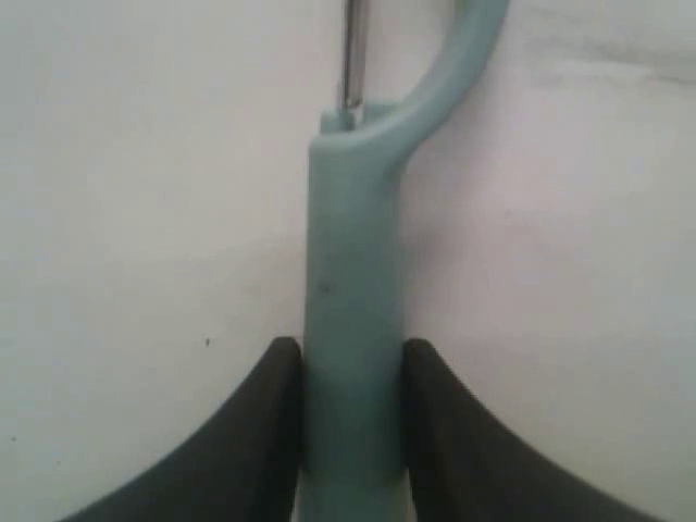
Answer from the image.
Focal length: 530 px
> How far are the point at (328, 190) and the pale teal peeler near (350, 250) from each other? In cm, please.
~1.2 centimetres
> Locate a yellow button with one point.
I can't tell, because I don't see any yellow button.
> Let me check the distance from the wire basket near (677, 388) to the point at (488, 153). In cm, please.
I can't answer that: there isn't a wire basket in the photo.
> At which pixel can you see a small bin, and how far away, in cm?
I can't spot any small bin.
